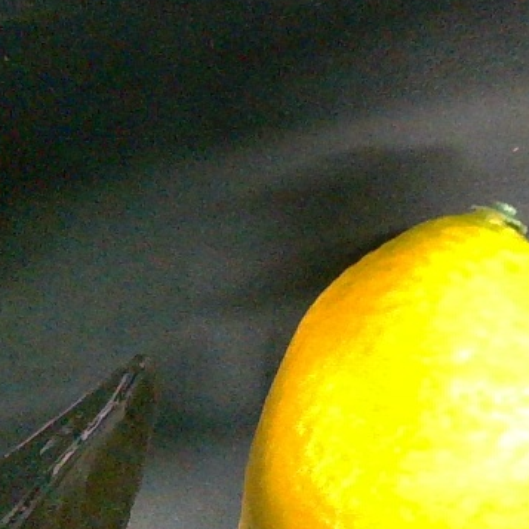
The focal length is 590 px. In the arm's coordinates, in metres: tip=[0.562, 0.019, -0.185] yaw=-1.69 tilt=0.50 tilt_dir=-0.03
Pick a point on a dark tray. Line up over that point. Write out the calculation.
Dark tray: pixel (316, 60)
Going straight down, the gripper lands at: (390, 378)
Offset right in the image: about -0.016 m
Offset up in the image: about 0.059 m
Image right, in the arm's axes = (cos(yaw), sin(yaw)) = (cos(-1.69), sin(-1.69)) = (-0.119, -0.993)
Image up, in the arm's axes = (-sin(yaw), cos(yaw)) = (0.993, -0.119)
Move = offset right * image right + offset up * image up = -0.016 * (-0.119, -0.993) + 0.059 * (0.993, -0.119) = (0.060, 0.009) m
New position = tip + move = (0.562, 0.019) + (0.060, 0.009) = (0.622, 0.028) m
Distance to move = sqrt(0.060^2 + 0.009^2) = 0.061 m
Lined up to begin with (within 0.02 m)? 0.061 >= 0.02, so no
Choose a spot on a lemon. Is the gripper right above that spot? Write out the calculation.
Lemon: pixel (427, 402)
Going straight down, the gripper lands at: (390, 378)
Offset right in the image: about 0.004 m
Offset up in the image: about 0.002 m
Image right, in the arm's axes = (cos(yaw), sin(yaw)) = (cos(-1.69), sin(-1.69)) = (-0.119, -0.993)
Image up, in the arm's axes = (-sin(yaw), cos(yaw)) = (0.993, -0.119)
Move = offset right * image right + offset up * image up = 0.004 * (-0.119, -0.993) + 0.002 * (0.993, -0.119) = (0.002, -0.004) m
New position = tip + move = (0.562, 0.019) + (0.002, -0.004) = (0.564, 0.015) m
Distance to move = sqrt(0.002^2 + (-0.004)^2) = 0.004 m
Lined up (within 0.02 m)? 0.004 < 0.02, so yes
